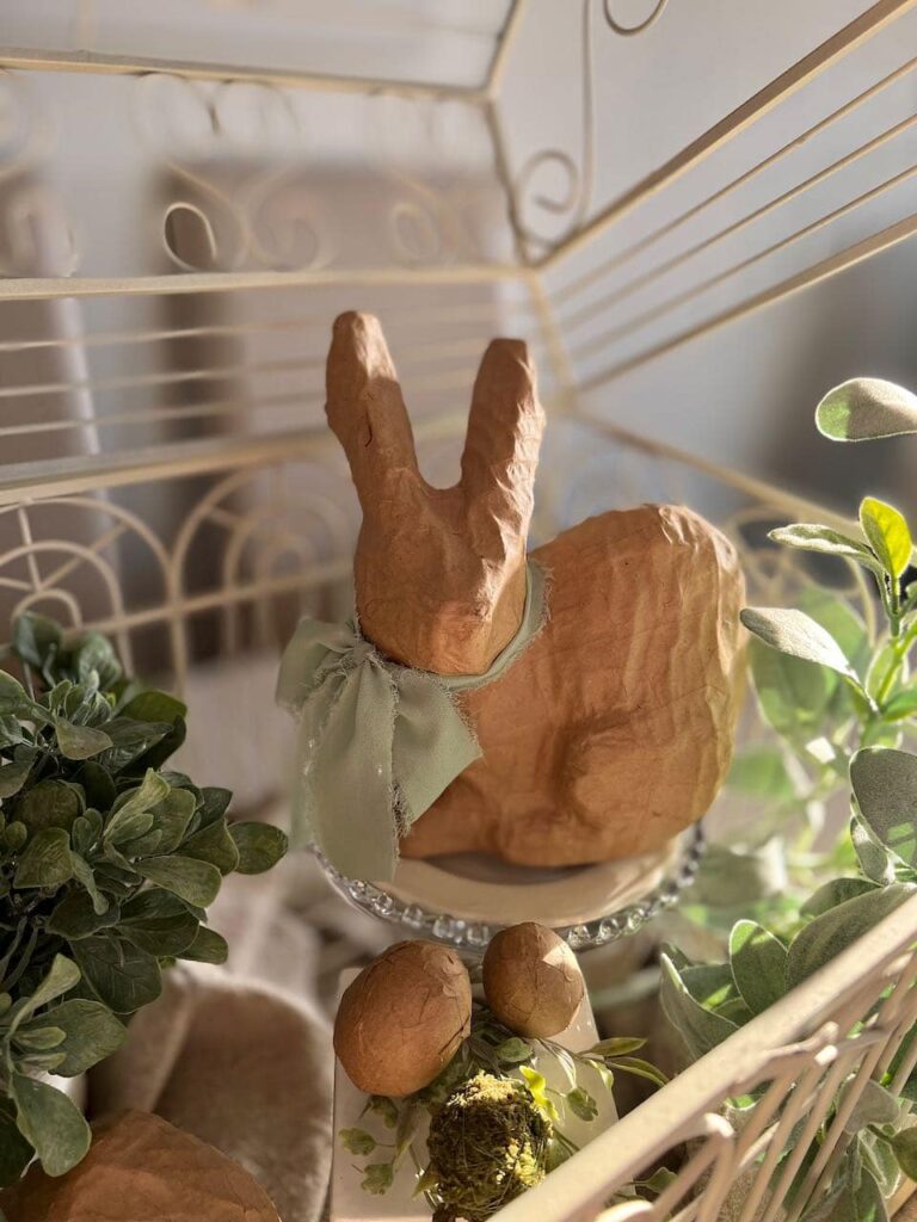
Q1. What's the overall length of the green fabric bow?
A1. 153 millimeters

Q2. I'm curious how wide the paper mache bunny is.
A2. 209 millimeters

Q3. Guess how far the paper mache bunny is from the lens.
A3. 688 millimeters

